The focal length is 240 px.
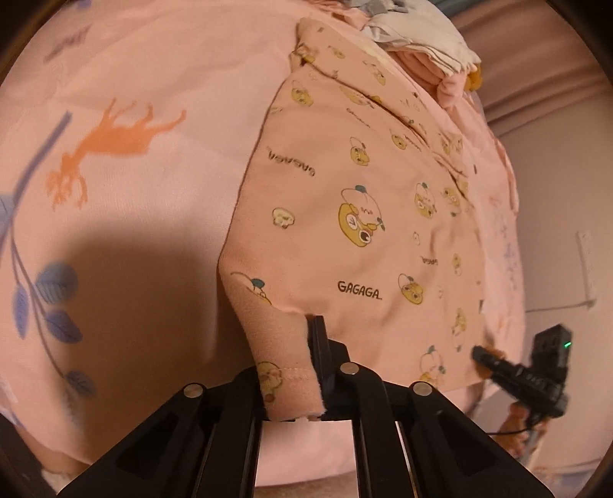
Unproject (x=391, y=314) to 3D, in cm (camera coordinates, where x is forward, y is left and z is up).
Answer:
(14.5, -5.6, -3.3)

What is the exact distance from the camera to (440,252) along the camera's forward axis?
20.7 centimetres

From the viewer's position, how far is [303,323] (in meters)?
0.098

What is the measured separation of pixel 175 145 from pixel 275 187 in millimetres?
59

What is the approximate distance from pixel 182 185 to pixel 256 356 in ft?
0.267

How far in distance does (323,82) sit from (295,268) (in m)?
0.192

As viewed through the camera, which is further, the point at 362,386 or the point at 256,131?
the point at 256,131

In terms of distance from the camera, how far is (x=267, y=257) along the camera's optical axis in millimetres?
108

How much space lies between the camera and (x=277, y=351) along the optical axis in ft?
0.257

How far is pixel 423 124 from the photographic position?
28.9 centimetres

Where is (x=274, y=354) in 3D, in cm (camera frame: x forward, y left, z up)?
(7.7, 1.1, -3.2)

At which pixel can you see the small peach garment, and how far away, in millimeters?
[364, 214], 154 millimeters

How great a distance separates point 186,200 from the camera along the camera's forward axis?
9.5 cm

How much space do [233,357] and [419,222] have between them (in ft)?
0.608

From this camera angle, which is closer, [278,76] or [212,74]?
[212,74]

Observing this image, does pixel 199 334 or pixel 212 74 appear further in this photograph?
pixel 212 74

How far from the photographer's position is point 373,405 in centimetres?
6.1

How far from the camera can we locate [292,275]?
11.3cm

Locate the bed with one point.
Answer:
[153,77]
